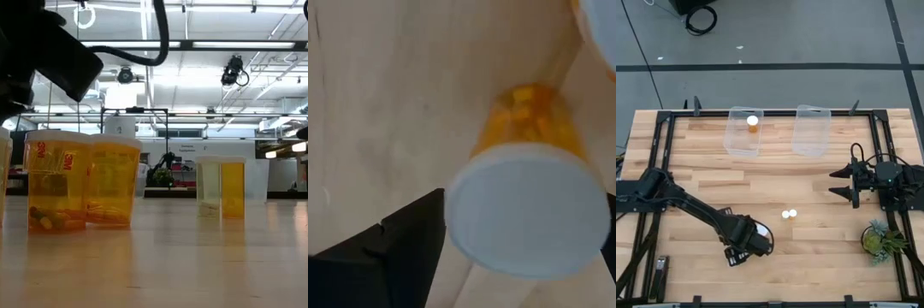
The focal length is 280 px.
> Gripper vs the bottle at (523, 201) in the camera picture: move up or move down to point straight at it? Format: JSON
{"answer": "up"}
